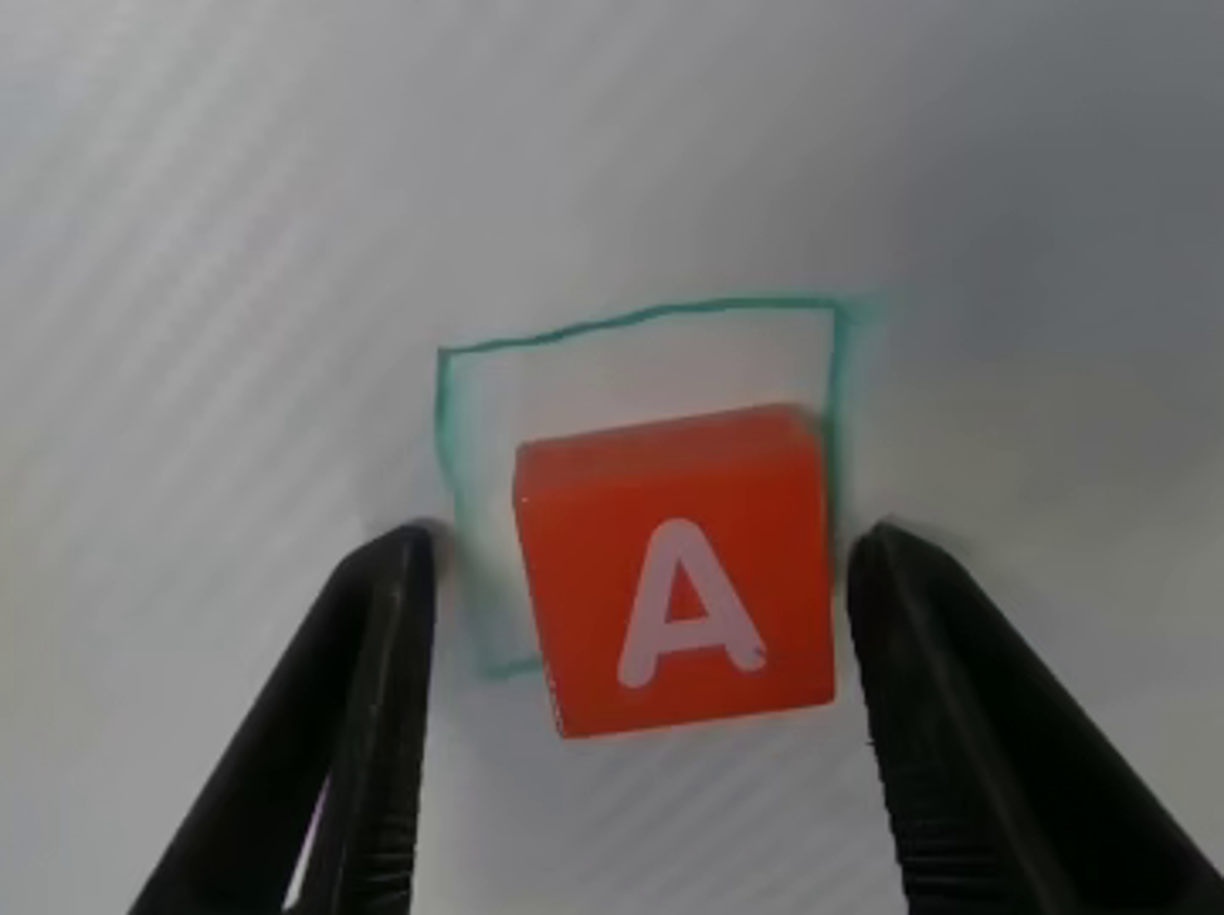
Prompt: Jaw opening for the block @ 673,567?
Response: around 2.9 cm

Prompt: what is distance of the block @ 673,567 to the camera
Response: around 10.8 cm

